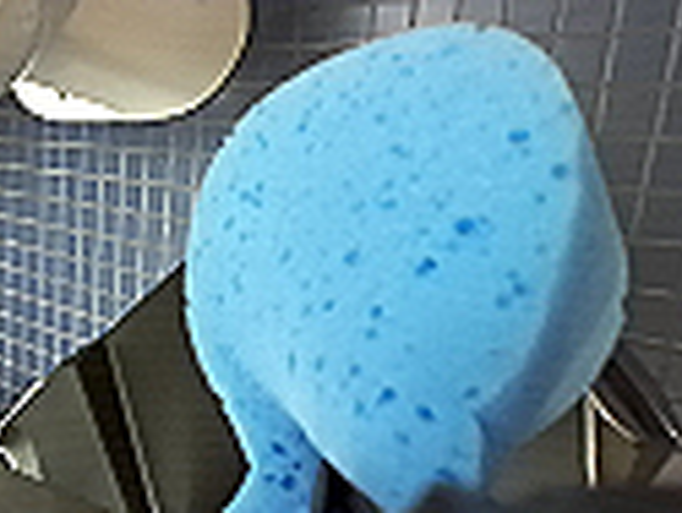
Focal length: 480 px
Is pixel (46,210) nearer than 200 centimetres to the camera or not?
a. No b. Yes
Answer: b
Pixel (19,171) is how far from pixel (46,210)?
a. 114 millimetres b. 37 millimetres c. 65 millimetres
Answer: a
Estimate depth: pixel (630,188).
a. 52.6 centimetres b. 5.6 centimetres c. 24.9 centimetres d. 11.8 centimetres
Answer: a
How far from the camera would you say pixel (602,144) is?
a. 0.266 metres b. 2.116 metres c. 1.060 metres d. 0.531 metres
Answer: d
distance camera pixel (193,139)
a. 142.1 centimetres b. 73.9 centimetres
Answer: b
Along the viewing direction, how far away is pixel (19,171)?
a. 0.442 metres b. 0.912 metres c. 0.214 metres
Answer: b
